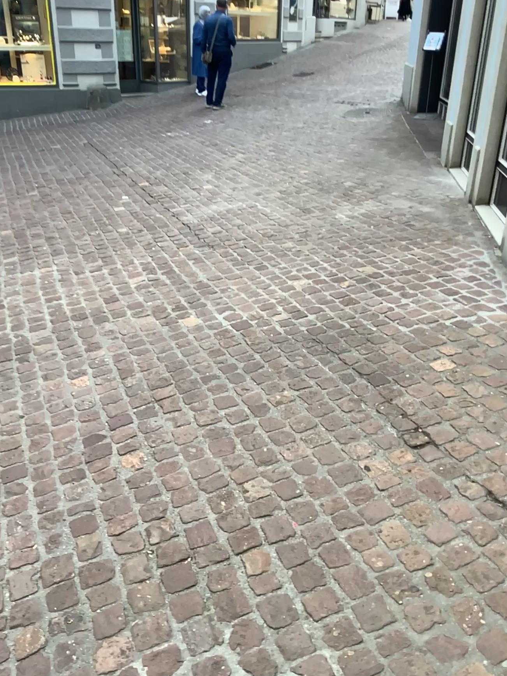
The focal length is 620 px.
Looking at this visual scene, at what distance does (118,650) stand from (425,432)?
1309mm

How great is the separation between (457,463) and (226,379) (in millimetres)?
1093

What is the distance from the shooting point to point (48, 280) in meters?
4.23

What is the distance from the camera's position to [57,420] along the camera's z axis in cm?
268

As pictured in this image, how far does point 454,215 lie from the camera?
15.4 ft

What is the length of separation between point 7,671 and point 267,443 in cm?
111

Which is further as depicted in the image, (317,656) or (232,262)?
(232,262)

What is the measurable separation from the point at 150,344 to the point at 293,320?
0.76 metres

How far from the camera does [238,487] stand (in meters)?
2.17

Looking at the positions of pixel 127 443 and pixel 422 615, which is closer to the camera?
pixel 422 615

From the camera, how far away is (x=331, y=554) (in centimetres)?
186

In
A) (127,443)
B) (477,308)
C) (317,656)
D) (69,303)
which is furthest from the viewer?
(69,303)

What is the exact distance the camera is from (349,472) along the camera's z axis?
218cm

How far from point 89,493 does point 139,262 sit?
239 cm

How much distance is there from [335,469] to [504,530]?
59cm

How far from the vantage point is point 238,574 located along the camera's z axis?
5.98 feet

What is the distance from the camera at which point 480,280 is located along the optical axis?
143 inches

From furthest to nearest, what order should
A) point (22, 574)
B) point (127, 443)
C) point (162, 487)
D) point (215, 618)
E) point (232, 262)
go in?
point (232, 262) > point (127, 443) > point (162, 487) > point (22, 574) > point (215, 618)

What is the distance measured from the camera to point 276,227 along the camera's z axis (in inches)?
187

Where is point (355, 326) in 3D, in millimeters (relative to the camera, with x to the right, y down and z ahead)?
(522, -58, 3178)

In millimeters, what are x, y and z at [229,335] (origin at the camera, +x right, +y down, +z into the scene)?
(-123, -14, 3215)

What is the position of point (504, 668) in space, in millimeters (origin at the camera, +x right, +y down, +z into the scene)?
(603, 794, 1500)

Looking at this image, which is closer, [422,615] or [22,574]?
[422,615]
